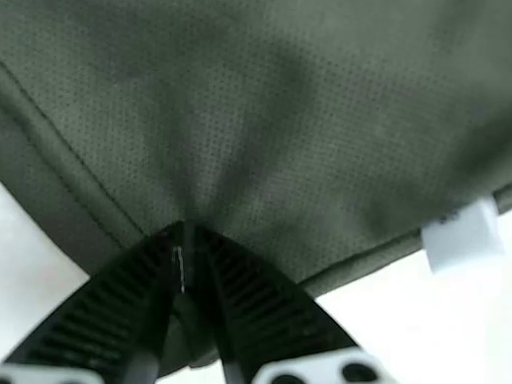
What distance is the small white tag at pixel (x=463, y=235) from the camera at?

I'd say 0.117 metres.

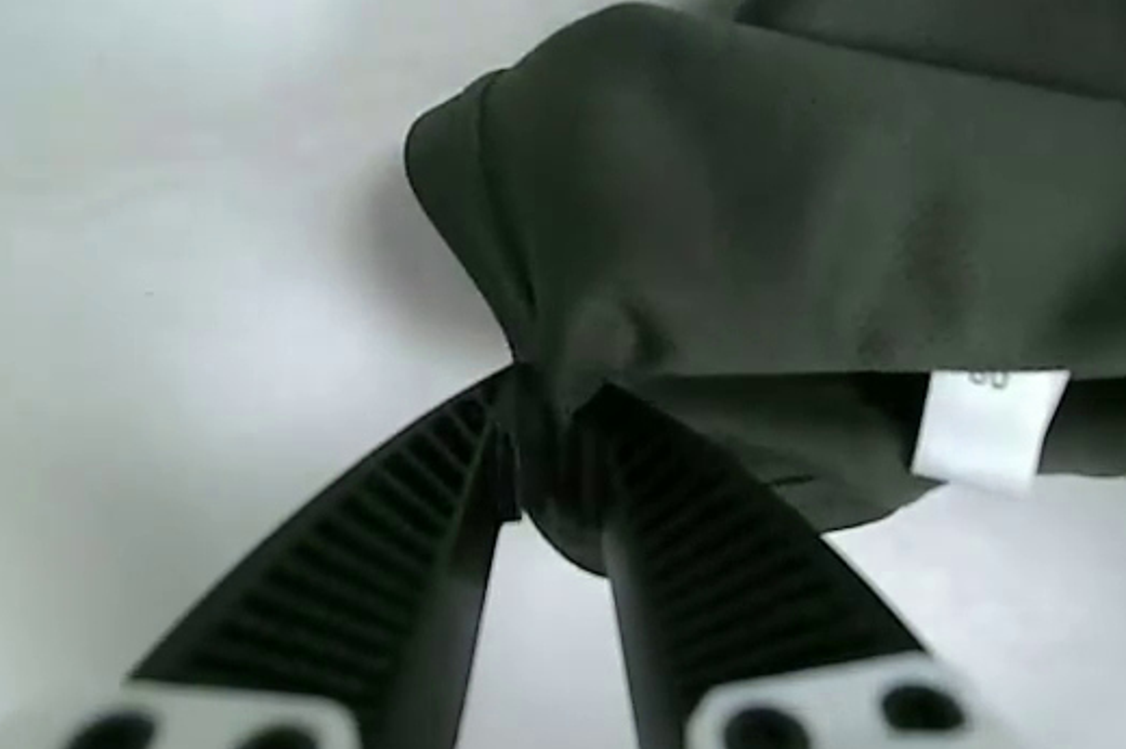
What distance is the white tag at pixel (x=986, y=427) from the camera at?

I'd say 0.164 metres.

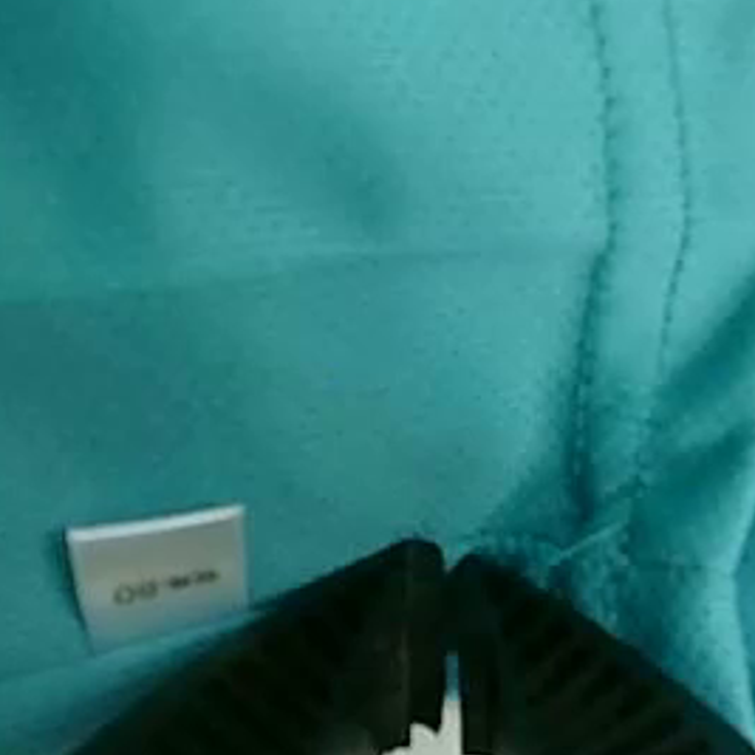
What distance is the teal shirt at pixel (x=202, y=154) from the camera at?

I'd say 0.111 metres.

